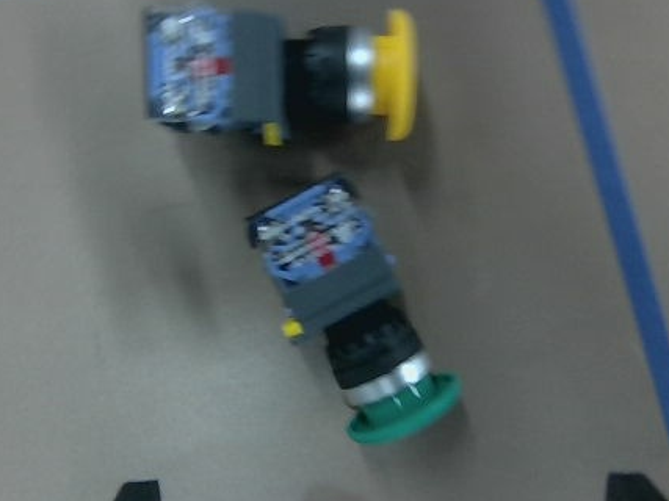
Q1. How far is the surface at (x=99, y=147) from me, looking through this camera, in millimeters?
A1. Roughly 236 mm from the viewpoint.

Q2. Camera-to-surface at (x=511, y=440) range, in millimeters?
A2. It's about 253 mm away.

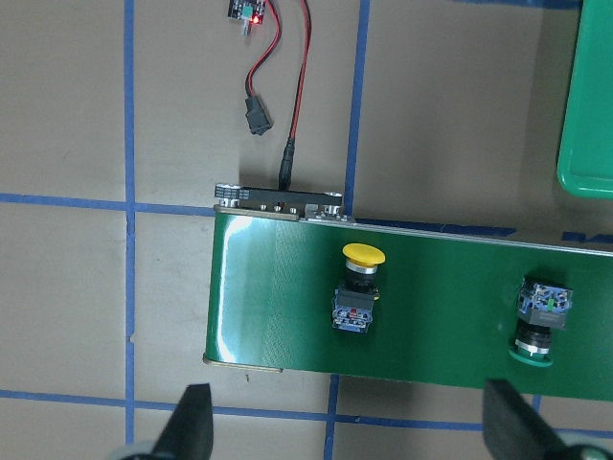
Q3. How far is the surface at (x=258, y=309) from me, looking through this camera, in millimeters?
A3. Roughly 429 mm from the viewpoint.

Q4. Camera-to-surface at (x=307, y=88) range, in millimeters?
A4. It's about 464 mm away.

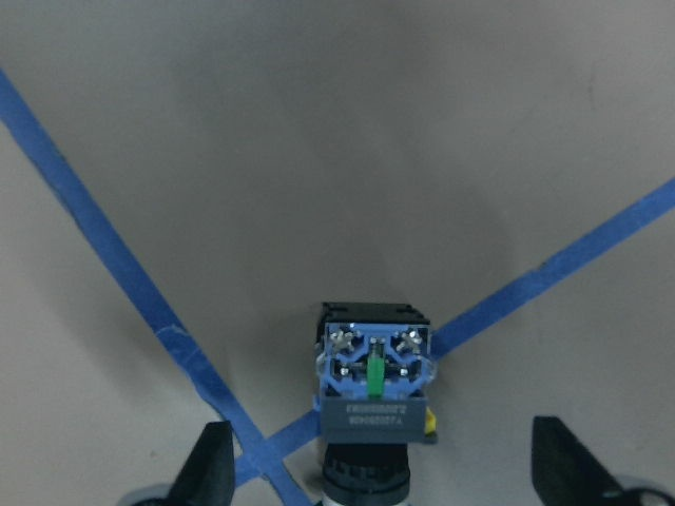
Q5. How far is the surface at (x=422, y=339) from me, looking through this camera, in millimeters?
A5. Roughly 152 mm from the viewpoint.

Q6. Camera-to-surface at (x=164, y=337) range, in millimeters?
A6. It's about 172 mm away.

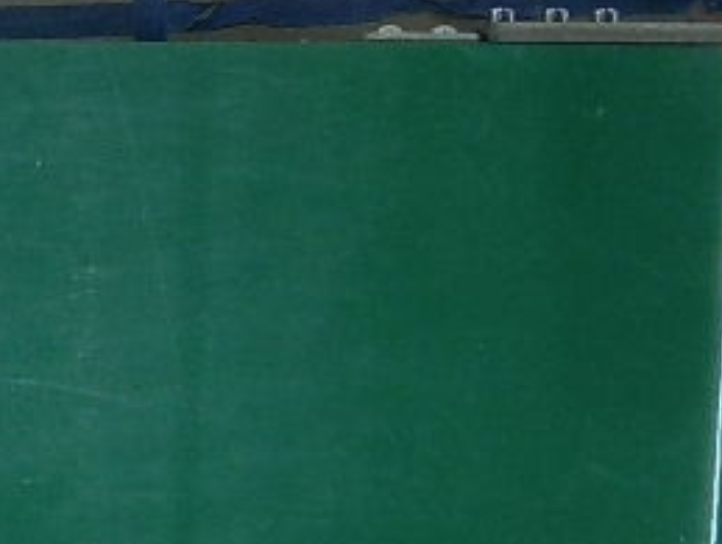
Q7. How far is the surface at (x=352, y=73) from me, looking through this camera, in millimeters?
A7. Roughly 353 mm from the viewpoint.

Q8. Camera-to-surface at (x=701, y=344) range, in millimeters?
A8. It's about 375 mm away.

